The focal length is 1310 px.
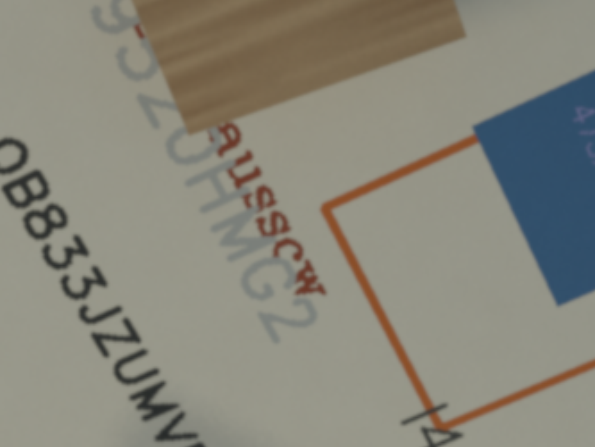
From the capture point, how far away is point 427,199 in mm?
300

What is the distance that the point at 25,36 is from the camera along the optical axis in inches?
11.38

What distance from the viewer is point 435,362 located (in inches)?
12.40

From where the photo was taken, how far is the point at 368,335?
31.3cm

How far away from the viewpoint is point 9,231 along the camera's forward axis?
0.306 metres

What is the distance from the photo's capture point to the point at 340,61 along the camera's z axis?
0.259 meters

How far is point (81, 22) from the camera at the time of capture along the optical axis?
0.943 feet

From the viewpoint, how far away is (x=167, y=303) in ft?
1.022
